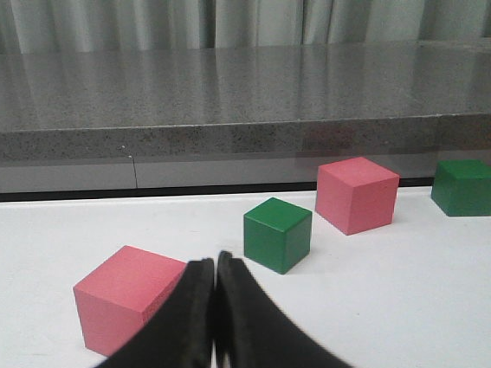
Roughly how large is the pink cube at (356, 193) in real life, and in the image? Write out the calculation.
Physical size ≈ 9.1 cm
Edge pixels: (354, 233), (359, 157)
Apparent size = √((359 - 354)² + (233 - 157)²) = 76 px
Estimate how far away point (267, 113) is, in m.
0.55
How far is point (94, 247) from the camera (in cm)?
46.2
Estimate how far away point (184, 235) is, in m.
0.48
